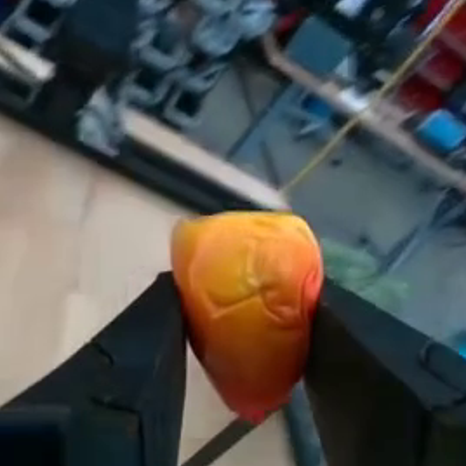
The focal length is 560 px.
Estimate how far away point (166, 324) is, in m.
0.080
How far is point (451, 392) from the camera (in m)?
0.060
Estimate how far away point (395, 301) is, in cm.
49.0
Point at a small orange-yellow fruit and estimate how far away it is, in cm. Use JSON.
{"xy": [247, 308], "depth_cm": 9.0}
